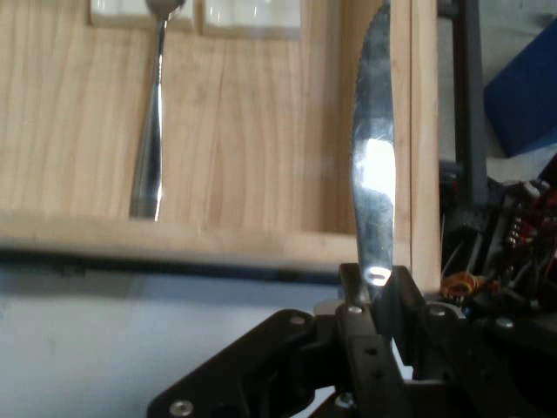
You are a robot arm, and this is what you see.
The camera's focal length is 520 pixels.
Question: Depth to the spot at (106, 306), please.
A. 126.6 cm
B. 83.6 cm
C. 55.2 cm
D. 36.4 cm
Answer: D. 36.4 cm

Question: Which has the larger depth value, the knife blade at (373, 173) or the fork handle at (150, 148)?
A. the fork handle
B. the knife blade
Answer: A. the fork handle

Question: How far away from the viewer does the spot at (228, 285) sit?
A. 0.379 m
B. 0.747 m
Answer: A. 0.379 m

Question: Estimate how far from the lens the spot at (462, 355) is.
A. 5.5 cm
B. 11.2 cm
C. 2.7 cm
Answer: B. 11.2 cm

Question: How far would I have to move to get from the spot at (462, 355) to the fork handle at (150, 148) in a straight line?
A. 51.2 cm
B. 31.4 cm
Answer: B. 31.4 cm

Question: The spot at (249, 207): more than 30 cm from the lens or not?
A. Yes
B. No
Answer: A. Yes

